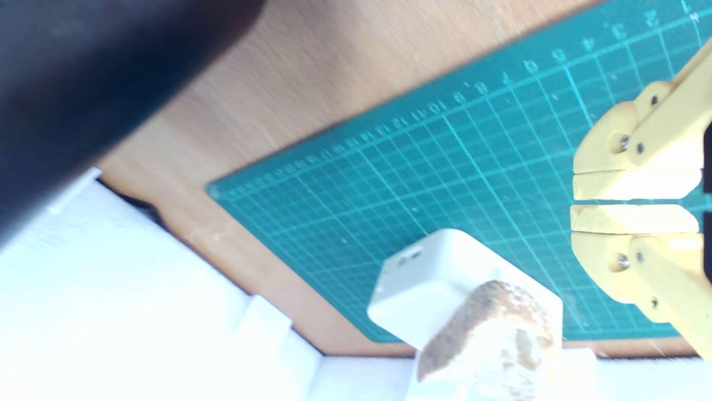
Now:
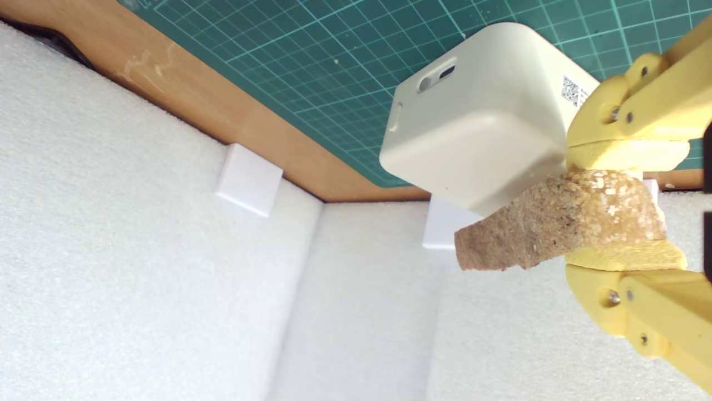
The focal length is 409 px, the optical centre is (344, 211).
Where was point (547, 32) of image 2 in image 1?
[477, 236]
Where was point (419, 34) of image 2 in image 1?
[398, 230]
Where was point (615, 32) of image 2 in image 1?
[520, 240]
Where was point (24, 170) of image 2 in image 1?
[96, 300]
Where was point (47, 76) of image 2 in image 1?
[133, 233]
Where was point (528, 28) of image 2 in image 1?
[465, 233]
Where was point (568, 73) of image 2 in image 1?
[498, 264]
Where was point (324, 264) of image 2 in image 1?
out of view
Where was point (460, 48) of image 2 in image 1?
[424, 240]
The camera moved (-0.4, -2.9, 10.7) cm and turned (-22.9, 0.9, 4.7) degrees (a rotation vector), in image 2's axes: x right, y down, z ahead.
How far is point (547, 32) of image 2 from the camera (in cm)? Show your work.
Same point in image 1: (477, 236)
Lens distortion: small
Without the rotation = (477, 236) rotated by (22.9, -0.9, -4.7) degrees = (473, 56)
Parallax in x = 473 - 547 = -74 px
Pixels from centre = 473 - 344 = 129 px
Depth = (focal length * move right - pixels from centre * move ahead) / parallax = (409 * (-0.4) - 129 * 10.7) / (-74) = (-163.6 - 1380.3) / (-74) = -1543.9 / (-74) = 20.9 cm
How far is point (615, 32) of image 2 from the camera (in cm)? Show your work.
Same point in image 1: (520, 240)
Lens distortion: small
Without the rotation = (520, 240) rotated by (22.9, -0.9, -4.7) degrees = (518, 56)
Parallax in x = 518 - 615 = -97 px
Pixels from centre = 518 - 344 = 174 px
Depth = (focal length * move right - pixels from centre * move ahead) / parallax = (409 * (-0.4) - 174 * 10.7) / (-97) = (-163.6 - 1861.8) / (-97) = -2025.4 / (-97) = 20.9 cm
